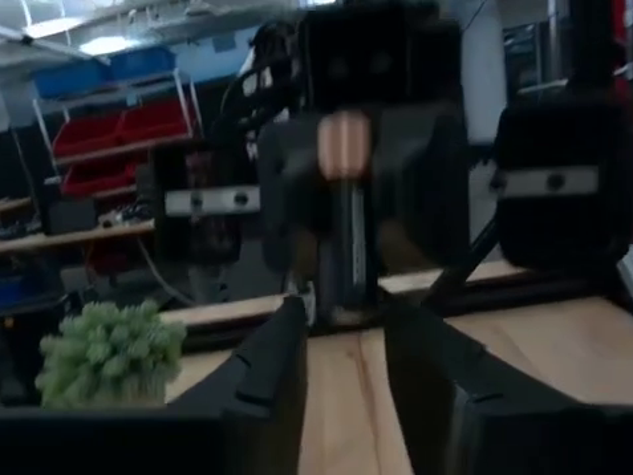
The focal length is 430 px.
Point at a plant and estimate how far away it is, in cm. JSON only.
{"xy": [113, 353], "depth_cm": 43.9}
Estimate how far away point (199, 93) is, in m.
3.62
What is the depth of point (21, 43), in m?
3.91
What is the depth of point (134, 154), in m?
3.38
